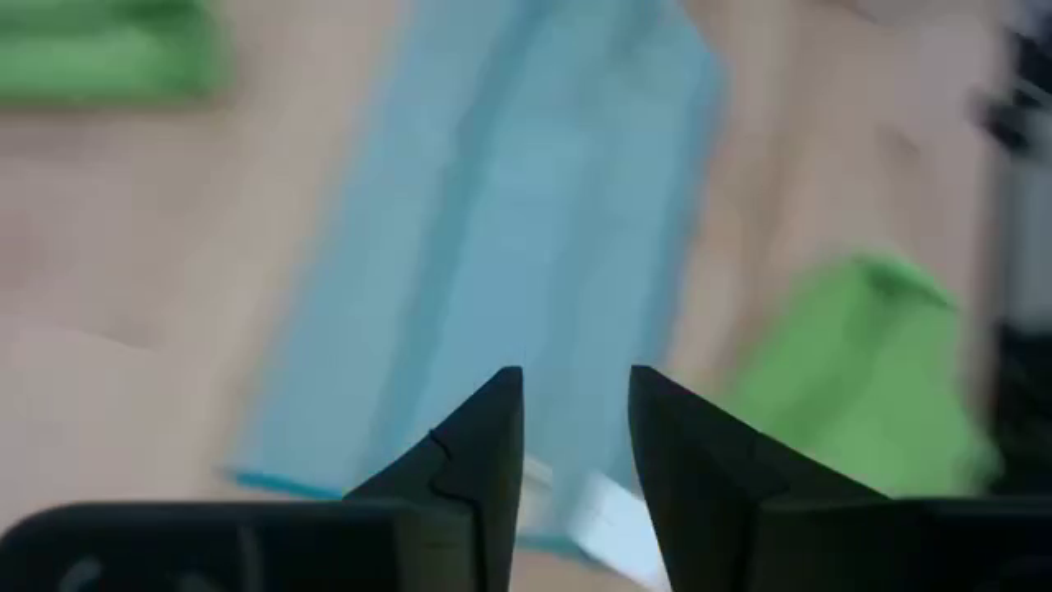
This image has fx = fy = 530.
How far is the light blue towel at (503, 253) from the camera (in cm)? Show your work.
Physical span ≈ 18.9 cm
Endpoints: (336, 208), (674, 300)
Span in pixels = √((674 − 336)² + (300 − 208)²) = 350 px
Depth = focal length × physical span / span in pixels = 530 × 18.9 / 350 = 28.6 cm
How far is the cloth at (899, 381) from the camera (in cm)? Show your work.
Physical span ≈ 13.0 cm
Endpoints: (778, 318), (973, 420)
Span in pixels = √((973 − 778)² + (420 − 318)²) = 220 px
Depth = focal length × physical span / span in pixels = 530 × 13.0 / 220 = 31.3 cm
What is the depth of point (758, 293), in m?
0.319
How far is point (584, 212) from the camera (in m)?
0.301
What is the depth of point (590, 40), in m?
0.324
